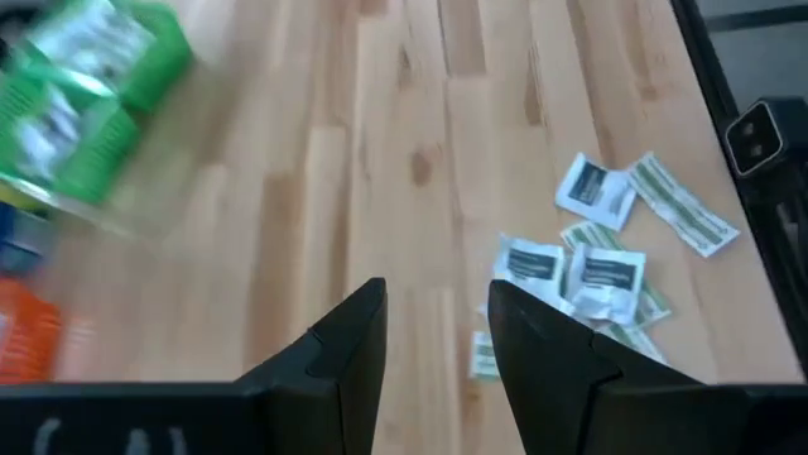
Prompt: What lateral offset separates the green-and-white strip @ 702,229 from the gripper's fingertips?
[a] left by 21.7cm
[b] right by 21.7cm
Response: [b]

Prompt: How far is it from the fingertips to the square white packet @ 596,194?
[a] 40.4cm
[b] 27.1cm
Response: [b]

Prompt: Determine the axial distance between the fingertips and the green-and-white strip @ 702,229.
[a] 47.7cm
[b] 19.7cm
[c] 30.7cm
[d] 12.7cm
Response: [b]

